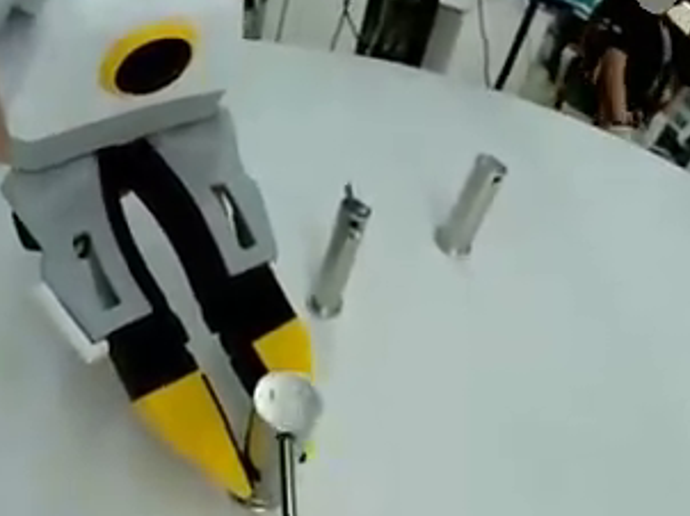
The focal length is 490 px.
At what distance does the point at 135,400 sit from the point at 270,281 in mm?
61

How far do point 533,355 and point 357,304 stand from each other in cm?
10.6

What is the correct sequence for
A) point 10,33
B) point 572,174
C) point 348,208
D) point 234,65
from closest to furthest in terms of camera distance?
point 10,33
point 234,65
point 348,208
point 572,174

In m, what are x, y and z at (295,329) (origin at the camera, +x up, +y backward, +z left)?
(-0.024, -0.161, 0.016)

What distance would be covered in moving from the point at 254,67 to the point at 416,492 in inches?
16.09

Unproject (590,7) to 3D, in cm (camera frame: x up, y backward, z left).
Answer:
(93.1, -141.7, -90.9)

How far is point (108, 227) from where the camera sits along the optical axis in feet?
0.449

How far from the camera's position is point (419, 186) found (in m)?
0.350

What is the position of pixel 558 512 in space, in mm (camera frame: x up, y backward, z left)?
(-112, -188, -105)

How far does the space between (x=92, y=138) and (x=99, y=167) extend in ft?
0.044

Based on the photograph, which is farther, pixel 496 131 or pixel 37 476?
pixel 496 131

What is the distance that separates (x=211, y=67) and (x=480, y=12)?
82.07 inches

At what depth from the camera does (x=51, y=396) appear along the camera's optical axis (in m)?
0.166

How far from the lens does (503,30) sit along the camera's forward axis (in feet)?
6.143

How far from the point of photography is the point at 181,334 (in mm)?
141

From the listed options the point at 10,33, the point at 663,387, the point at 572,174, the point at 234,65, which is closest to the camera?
the point at 10,33

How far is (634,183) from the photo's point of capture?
1.719 feet

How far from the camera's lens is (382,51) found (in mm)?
2271

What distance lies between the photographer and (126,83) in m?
0.115

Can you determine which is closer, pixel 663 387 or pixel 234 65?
pixel 234 65

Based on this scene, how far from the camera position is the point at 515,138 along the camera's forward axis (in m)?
0.483

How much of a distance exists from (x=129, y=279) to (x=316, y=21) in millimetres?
1969

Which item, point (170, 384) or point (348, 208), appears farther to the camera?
point (348, 208)
